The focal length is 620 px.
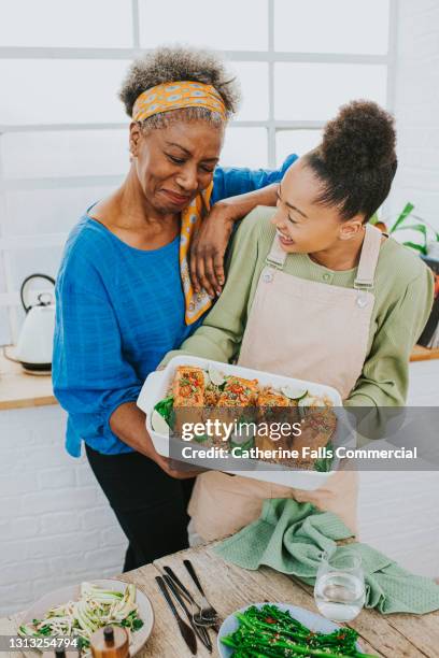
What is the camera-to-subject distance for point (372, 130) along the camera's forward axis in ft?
4.21

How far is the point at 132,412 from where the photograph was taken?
1473 mm

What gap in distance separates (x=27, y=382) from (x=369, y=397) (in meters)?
1.36

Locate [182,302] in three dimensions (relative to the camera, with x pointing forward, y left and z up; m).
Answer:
(1.57, 0.09, 0.07)

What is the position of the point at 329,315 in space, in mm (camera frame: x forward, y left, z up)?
(1473, -260, 32)

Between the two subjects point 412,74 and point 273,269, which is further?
point 412,74

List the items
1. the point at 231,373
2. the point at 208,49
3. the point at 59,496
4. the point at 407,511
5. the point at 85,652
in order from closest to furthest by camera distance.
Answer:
the point at 85,652 < the point at 231,373 < the point at 208,49 < the point at 59,496 < the point at 407,511

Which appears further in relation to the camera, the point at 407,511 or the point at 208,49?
the point at 407,511

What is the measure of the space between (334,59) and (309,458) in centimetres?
232

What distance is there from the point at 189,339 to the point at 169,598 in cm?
59

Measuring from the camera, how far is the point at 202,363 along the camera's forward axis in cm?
128

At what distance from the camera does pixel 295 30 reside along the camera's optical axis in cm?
279

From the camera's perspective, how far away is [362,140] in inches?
50.5

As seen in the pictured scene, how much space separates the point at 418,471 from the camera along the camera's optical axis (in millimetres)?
2764

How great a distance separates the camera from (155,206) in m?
1.46

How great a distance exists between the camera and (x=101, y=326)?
56.6 inches

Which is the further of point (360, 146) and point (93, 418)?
point (93, 418)

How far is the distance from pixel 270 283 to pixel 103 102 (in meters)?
1.43

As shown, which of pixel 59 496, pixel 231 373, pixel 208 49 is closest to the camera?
pixel 231 373

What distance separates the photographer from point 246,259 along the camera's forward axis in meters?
1.55

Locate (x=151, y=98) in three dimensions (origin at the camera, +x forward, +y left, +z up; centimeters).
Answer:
(138, 15, 51)

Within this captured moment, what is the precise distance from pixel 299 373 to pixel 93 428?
0.52 meters

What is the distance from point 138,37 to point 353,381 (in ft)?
5.73
